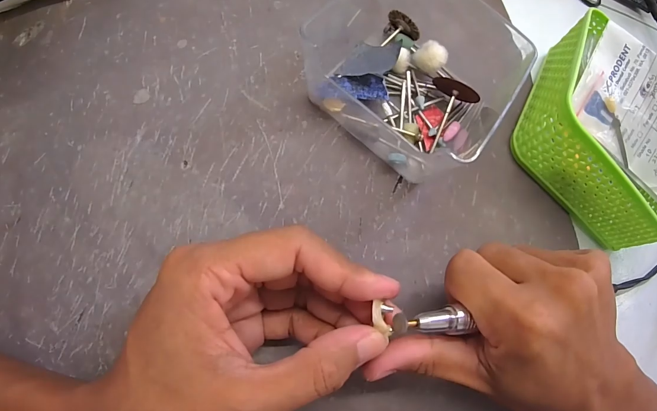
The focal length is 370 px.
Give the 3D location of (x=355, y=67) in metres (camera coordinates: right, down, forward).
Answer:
(0.016, -0.080, 0.201)

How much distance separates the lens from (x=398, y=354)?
0.456 ft

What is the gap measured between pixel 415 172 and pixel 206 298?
13.4cm

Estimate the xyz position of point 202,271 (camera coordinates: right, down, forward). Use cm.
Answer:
(-4.3, 2.3, 11.8)

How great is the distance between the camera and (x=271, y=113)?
0.660 feet

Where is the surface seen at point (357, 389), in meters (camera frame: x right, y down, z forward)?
(0.015, 0.098, 0.176)

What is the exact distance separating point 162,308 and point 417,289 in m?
0.130

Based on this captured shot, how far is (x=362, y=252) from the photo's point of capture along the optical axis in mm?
191

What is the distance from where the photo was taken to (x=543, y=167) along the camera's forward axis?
7.82 inches

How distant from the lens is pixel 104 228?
175 mm

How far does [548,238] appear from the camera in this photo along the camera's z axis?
0.680ft

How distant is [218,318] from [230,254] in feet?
0.077

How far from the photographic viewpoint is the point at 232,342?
12.2 cm

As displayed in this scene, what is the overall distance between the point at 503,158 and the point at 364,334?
0.152m

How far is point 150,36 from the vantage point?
20.2 centimetres

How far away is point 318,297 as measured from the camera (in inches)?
6.15
